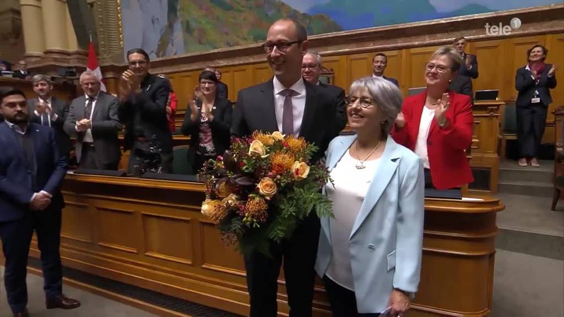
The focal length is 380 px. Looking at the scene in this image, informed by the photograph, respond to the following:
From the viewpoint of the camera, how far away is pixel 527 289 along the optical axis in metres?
2.45

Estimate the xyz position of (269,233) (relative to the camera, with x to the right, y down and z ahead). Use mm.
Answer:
(-38, 231, 1172)

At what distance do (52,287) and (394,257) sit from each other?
91.8 inches

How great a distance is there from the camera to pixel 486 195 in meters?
1.82

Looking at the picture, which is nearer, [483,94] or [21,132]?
[21,132]

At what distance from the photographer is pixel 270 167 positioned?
1.18m

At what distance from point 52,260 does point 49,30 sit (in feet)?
25.3

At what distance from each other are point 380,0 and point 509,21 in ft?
6.76

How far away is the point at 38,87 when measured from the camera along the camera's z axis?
10.7ft

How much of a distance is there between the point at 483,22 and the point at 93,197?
5978 millimetres

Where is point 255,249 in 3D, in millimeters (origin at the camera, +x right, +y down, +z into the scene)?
(-93, 325, 1356)

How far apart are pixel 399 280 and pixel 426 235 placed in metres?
0.59

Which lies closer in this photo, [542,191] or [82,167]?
[82,167]

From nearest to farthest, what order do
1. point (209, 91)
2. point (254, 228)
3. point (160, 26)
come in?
point (254, 228) < point (209, 91) < point (160, 26)

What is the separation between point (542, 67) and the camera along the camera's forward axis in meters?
4.47

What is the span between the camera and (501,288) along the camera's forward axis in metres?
2.50

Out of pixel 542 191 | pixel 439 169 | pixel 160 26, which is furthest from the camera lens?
pixel 160 26

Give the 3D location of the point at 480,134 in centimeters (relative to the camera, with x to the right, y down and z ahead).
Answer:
(217, -26, 416)

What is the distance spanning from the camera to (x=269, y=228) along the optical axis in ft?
3.90

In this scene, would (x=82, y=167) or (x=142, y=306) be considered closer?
(x=142, y=306)

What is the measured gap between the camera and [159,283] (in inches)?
98.4

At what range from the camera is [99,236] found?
278 centimetres

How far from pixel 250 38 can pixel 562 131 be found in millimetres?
6050
